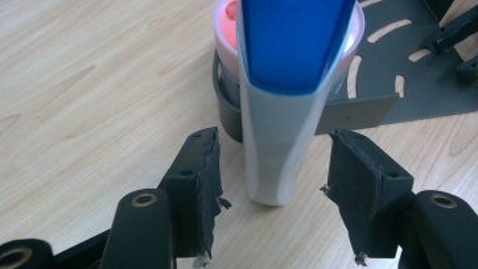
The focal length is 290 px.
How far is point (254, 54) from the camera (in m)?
0.08
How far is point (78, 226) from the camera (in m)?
0.20
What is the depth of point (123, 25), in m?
0.29
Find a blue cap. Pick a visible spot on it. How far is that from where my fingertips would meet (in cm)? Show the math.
Where the fingertips would meet: at (274, 161), depth ≈ 11.4 cm
Blue cap: at (297, 13), depth ≈ 6.6 cm
Ahead = object depth - fingertip depth = 6.6 - 11.4 = -4.8 cm
Right of the fingertips ≈ 0.1 cm
Down from the fingertips ≈ -3.7 cm
Straight-line distance = √(ahead² + right² + down²) = √((-4.8)² + 0.1² + (-3.7)²) = 6.1 cm
